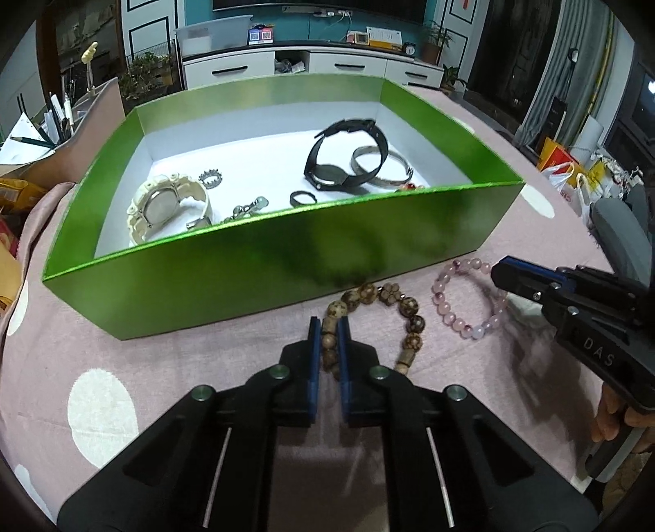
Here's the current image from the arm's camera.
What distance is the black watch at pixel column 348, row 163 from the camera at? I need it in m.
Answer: 0.229 m
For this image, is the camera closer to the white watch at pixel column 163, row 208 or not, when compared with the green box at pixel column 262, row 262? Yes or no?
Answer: No
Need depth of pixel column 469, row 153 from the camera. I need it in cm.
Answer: 16.2 cm
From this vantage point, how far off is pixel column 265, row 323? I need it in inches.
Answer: 5.3 in
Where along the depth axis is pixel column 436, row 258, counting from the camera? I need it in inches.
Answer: 6.3 in
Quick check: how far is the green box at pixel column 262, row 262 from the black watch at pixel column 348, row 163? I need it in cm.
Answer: 16.7 cm
